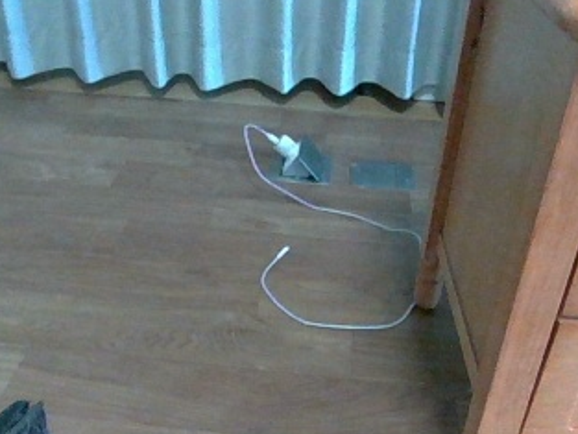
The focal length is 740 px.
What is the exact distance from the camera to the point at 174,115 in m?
1.64

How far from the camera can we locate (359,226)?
1242mm

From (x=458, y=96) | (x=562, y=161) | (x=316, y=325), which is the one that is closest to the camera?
(x=562, y=161)

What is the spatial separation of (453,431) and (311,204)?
0.56 m

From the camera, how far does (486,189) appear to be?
713mm

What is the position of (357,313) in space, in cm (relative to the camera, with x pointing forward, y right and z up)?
(103.0, 9.5, -13.6)

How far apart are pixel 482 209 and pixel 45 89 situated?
4.297ft

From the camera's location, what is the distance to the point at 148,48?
5.457ft

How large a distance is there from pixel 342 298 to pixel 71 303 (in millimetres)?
384

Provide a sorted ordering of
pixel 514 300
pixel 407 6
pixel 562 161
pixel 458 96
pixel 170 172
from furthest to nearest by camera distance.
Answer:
1. pixel 407 6
2. pixel 170 172
3. pixel 458 96
4. pixel 514 300
5. pixel 562 161

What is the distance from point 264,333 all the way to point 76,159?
641mm

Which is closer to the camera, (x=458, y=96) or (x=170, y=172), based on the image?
(x=458, y=96)

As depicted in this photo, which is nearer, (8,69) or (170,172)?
(170,172)

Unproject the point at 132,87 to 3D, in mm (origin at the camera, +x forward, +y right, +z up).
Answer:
(1769, -373, 303)

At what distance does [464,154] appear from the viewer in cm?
83.5

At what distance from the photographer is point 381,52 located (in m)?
1.66

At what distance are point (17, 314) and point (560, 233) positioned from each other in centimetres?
73.2

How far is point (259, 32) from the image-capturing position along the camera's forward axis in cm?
165.9

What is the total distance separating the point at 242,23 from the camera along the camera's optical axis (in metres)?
1.65

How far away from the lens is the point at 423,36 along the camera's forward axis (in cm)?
161.1

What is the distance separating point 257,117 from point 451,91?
858 millimetres

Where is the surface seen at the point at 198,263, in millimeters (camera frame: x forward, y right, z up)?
(1120, -138, -72)

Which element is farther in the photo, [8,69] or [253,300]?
[8,69]
